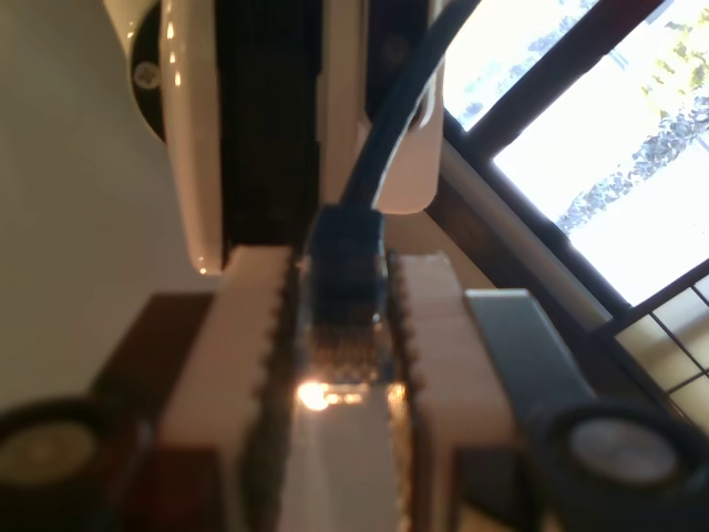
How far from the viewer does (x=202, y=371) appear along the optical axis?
0.08m

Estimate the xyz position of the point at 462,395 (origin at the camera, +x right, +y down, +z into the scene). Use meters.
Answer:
(0.013, 0.015, 0.080)

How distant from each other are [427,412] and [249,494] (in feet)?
0.07

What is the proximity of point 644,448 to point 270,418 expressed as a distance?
0.04 meters

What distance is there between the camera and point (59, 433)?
0.233ft

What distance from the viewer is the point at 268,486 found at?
0.07 meters

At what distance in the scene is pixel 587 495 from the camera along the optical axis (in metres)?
0.06

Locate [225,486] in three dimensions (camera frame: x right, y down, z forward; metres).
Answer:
(-0.013, 0.022, 0.068)

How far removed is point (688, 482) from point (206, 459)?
4.7 centimetres

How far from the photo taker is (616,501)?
0.211ft

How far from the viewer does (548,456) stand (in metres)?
0.07

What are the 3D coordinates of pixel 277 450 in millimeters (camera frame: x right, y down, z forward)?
(-8, 20, 76)

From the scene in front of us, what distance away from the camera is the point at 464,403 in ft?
0.26

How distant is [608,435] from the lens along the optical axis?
0.07 m

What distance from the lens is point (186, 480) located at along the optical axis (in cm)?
6.9

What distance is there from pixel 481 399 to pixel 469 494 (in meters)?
0.01

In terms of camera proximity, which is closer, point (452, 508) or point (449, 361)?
point (452, 508)
